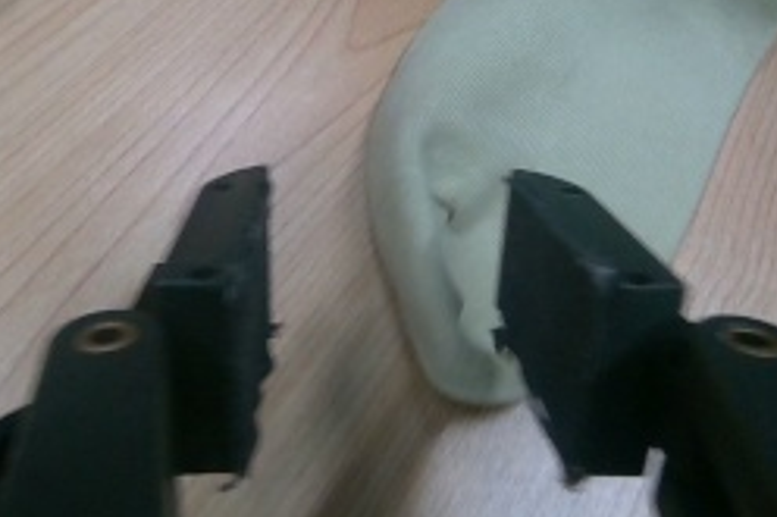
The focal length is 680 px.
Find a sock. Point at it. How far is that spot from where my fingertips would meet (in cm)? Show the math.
Where the fingertips would meet: pixel (384, 249), depth ≈ 11.4 cm
Sock: pixel (571, 76), depth ≈ 15.2 cm
Forward = object depth - fingertip depth = 15.2 - 11.4 = 3.8 cm
Right of the fingertips ≈ 4.5 cm
Down from the fingertips ≈ -3.6 cm
Straight-line distance = sqrt(forward^2 + right^2 + down^2) = sqrt(3.8^2 + 4.5^2 + (-3.6)^2) = 6.9 cm
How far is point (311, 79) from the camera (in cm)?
15.3
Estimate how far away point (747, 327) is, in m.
0.068
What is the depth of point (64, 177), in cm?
13.3
